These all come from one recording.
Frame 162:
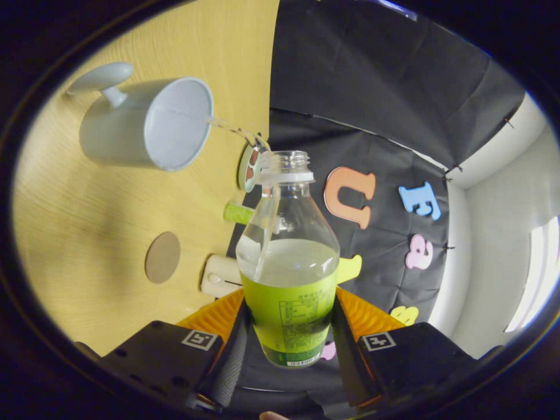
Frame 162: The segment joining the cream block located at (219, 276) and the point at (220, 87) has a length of 0.515 m.
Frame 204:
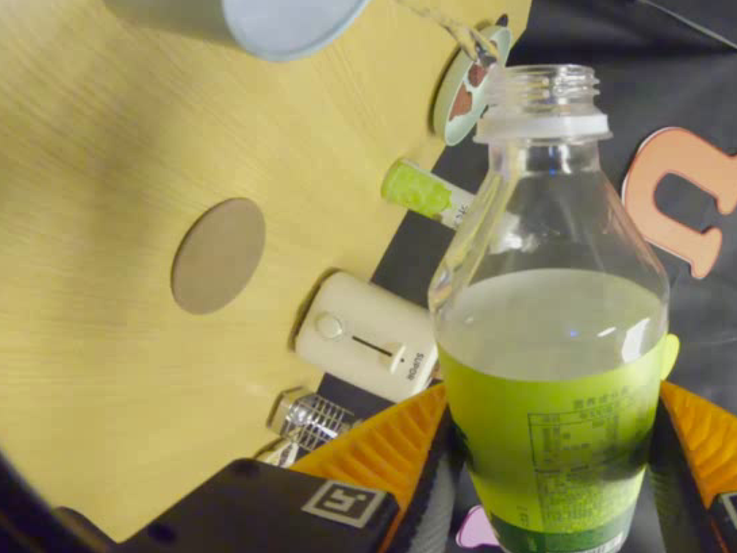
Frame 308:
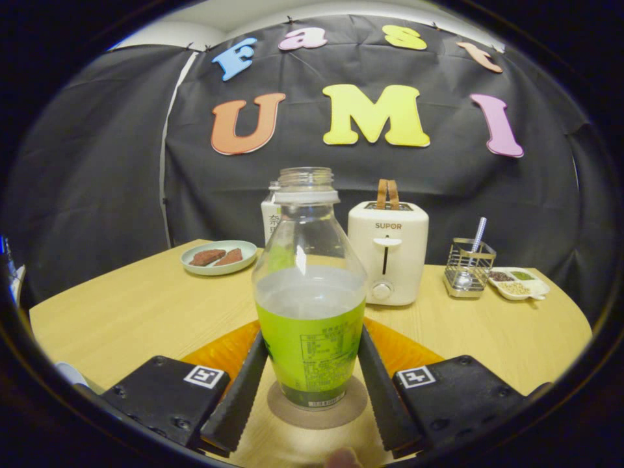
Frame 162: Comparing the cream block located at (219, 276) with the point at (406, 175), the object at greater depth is the point at (406, 175).
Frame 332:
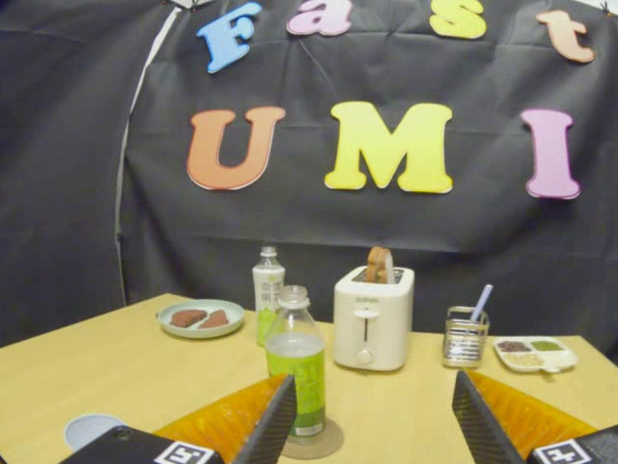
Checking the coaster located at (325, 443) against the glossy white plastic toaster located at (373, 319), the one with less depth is the coaster.
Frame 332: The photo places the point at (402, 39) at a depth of 0.752 m.
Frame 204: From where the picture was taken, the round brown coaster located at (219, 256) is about 0.355 m away.
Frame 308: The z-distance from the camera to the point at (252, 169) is 0.622 m.
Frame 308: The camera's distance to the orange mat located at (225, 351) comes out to 0.093 m.
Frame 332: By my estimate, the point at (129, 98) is 0.964 m from the camera.
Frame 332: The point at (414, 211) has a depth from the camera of 0.738 m.
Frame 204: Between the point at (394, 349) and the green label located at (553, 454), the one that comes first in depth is the green label located at (553, 454).
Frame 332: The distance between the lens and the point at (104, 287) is 0.933 m.
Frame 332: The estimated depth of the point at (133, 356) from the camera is 0.499 m.
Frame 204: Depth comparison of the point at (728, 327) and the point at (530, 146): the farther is the point at (728, 327).
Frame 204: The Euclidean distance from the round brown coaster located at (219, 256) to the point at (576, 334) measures 0.322 m.
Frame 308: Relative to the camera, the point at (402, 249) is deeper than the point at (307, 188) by 0.182 m.
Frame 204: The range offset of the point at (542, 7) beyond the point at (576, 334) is 0.593 m.
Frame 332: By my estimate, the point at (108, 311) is 0.937 m from the camera.
